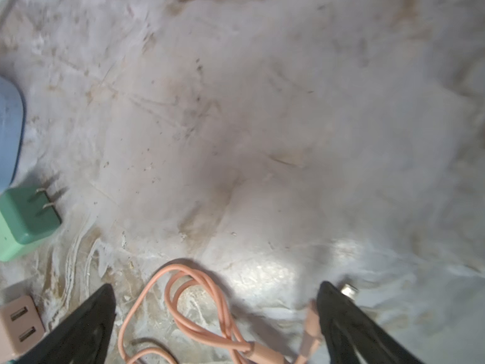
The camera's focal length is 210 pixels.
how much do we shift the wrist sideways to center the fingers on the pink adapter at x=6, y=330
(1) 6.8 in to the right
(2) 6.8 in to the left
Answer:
(2) 6.8 in to the left
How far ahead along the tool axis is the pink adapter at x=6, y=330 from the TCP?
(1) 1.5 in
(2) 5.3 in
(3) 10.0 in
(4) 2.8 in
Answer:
(1) 1.5 in
